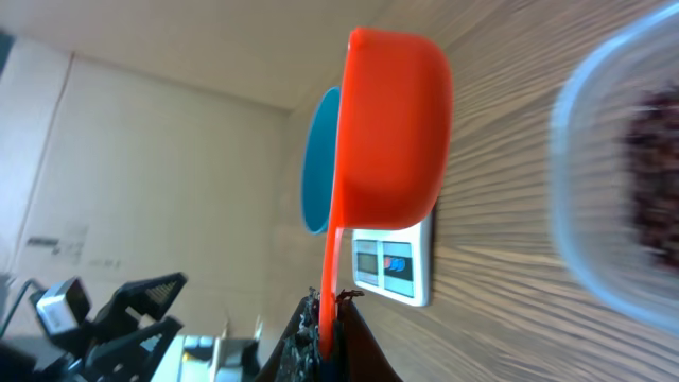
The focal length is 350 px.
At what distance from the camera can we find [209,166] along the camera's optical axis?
1.058 meters

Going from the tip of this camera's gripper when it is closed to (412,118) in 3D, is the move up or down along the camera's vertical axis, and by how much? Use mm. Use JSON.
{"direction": "up", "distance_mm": 54}

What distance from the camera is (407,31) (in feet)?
1.544

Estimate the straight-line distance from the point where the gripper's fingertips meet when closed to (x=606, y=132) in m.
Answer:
0.149

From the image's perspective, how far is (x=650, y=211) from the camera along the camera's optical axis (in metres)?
0.149

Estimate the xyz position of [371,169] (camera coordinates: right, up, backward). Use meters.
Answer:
(0.009, 0.005, -0.091)

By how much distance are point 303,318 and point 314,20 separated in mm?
649

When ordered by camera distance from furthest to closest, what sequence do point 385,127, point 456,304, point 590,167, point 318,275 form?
1. point 318,275
2. point 456,304
3. point 590,167
4. point 385,127

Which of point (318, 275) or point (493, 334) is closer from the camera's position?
point (493, 334)

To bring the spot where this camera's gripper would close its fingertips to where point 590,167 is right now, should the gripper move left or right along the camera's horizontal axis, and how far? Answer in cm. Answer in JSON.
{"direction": "right", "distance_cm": 11.4}

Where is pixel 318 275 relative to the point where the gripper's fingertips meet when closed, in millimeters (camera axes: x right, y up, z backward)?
(-33, -127, -553)

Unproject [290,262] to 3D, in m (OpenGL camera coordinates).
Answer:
(-0.115, -0.182, -0.856)

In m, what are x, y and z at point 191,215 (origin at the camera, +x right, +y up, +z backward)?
(-0.447, -0.082, -1.058)

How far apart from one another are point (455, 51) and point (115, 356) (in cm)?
46.4

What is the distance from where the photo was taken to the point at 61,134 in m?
0.902

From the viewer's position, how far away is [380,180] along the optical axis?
91 mm

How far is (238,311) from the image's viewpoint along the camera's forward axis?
1115mm

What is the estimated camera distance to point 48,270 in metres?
0.932

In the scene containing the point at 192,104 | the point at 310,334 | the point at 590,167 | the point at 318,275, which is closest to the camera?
the point at 310,334

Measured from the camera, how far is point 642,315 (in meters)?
0.174

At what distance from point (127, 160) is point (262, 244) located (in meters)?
0.468

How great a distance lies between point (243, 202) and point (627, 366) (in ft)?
3.400

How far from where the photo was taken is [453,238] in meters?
0.322

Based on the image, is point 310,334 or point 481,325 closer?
point 310,334

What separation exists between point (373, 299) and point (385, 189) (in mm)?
378

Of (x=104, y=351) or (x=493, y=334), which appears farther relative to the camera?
(x=104, y=351)

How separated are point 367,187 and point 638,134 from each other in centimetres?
14.4
